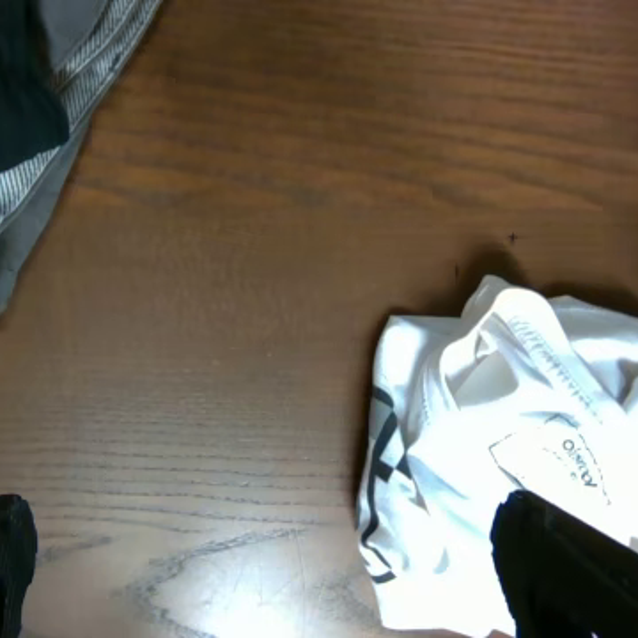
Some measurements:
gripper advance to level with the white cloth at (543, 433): 16.1 cm
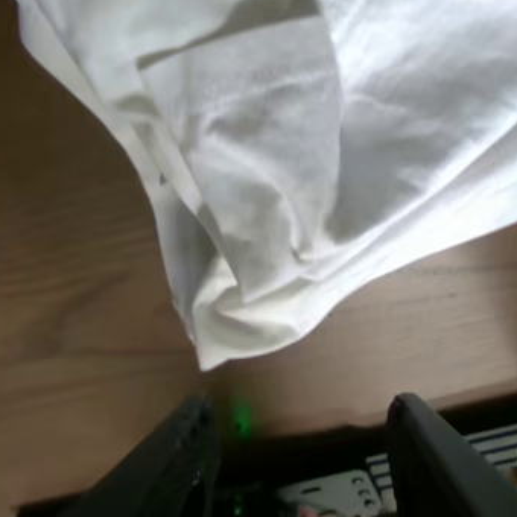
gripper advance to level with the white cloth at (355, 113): 12.3 cm
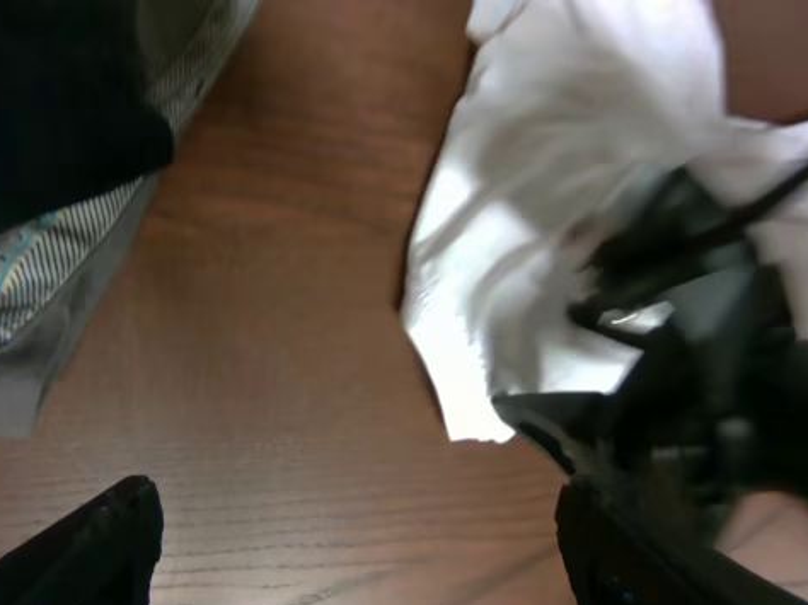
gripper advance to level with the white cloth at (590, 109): 28.7 cm
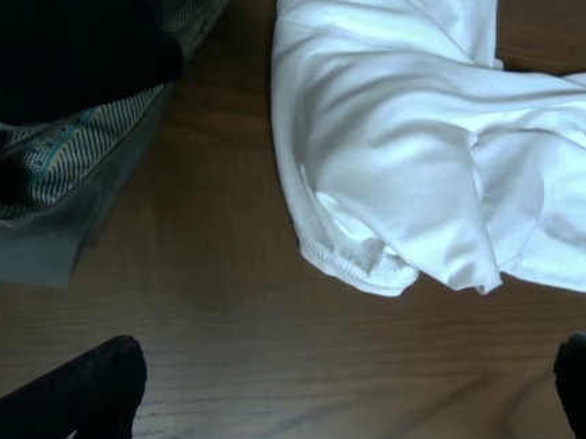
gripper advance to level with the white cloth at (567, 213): 26.1 cm
